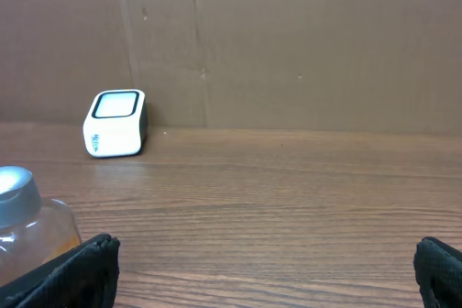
What is the depth gap between the gripper fingertips and the silver cap, along the approach direction only? Round it.
about 0.06 m
Determine whether the silver cap is positioned to the right of the gripper in the frame. Yes or no?
no
